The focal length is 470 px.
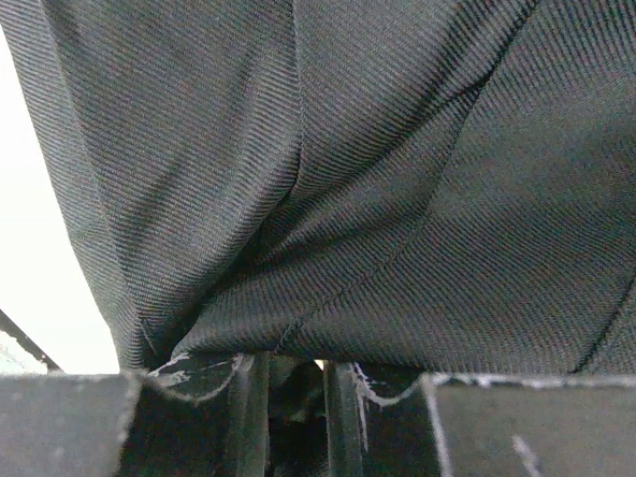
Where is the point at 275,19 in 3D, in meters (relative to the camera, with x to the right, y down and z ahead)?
(-0.012, -0.063, 0.132)

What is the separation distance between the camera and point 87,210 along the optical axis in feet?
0.464

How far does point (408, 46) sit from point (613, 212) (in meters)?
0.072

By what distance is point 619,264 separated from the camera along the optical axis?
0.131m

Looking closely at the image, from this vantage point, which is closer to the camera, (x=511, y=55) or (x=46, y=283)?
(x=511, y=55)

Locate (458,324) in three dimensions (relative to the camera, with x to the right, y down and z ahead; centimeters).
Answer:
(3.8, 2.4, 12.8)

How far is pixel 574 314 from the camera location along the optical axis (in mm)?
130

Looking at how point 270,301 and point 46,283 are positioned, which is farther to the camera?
point 46,283

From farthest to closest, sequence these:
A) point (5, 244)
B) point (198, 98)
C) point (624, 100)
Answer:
point (5, 244)
point (198, 98)
point (624, 100)

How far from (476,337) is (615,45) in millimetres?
80

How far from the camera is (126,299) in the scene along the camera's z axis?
0.460ft

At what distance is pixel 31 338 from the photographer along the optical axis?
22.0 centimetres

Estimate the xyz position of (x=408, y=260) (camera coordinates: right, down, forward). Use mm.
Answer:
(25, 6, 131)

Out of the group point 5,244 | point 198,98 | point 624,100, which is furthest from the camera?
point 5,244

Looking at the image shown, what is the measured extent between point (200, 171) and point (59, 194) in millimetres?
48

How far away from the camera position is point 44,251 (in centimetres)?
19.6

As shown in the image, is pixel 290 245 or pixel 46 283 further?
pixel 46 283

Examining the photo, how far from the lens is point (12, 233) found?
0.196 meters

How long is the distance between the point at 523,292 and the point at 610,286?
0.079 ft

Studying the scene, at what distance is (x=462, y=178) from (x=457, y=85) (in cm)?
2.5

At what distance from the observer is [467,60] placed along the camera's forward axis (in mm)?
121

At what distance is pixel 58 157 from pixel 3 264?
3.85 inches

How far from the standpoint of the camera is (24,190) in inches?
7.30
